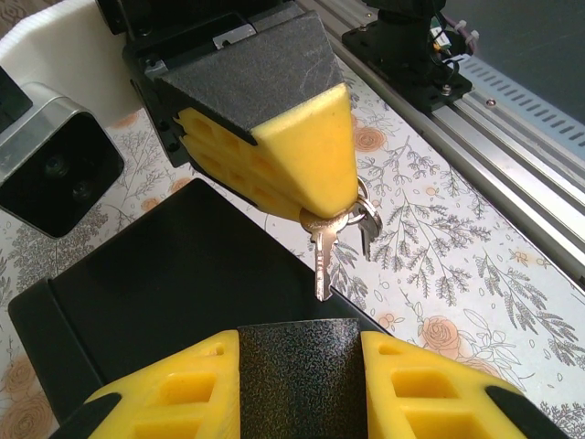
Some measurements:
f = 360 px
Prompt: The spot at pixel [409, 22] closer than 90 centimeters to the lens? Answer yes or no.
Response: Yes

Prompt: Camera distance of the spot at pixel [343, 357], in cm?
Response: 8.3 centimeters

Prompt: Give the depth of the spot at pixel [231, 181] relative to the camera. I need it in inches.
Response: 5.4 inches

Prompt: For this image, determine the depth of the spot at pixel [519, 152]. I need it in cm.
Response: 35.8 centimeters

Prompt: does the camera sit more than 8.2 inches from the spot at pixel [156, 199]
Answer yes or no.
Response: Yes

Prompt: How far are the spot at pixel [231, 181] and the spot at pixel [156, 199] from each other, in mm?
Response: 284 millimeters

